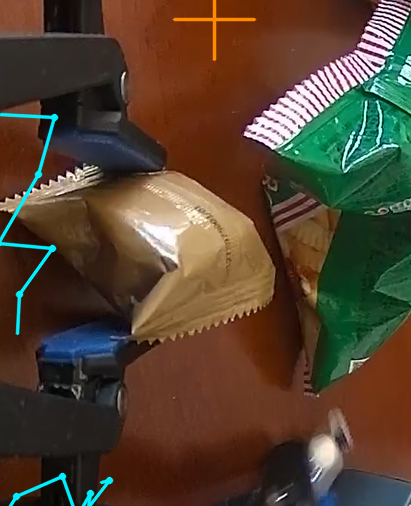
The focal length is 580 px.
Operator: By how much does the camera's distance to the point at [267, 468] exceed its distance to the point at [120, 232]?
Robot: 8.8 centimeters
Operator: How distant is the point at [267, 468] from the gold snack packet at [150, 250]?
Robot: 12.6 centimeters
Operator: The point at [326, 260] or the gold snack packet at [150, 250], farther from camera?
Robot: the point at [326, 260]
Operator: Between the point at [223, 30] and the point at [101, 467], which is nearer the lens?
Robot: the point at [101, 467]
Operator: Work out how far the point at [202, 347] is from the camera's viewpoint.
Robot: 19.9 centimeters
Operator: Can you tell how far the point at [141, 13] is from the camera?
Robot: 17.4 centimeters
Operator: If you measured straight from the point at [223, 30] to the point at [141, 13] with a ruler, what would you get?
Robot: 3.6 centimeters
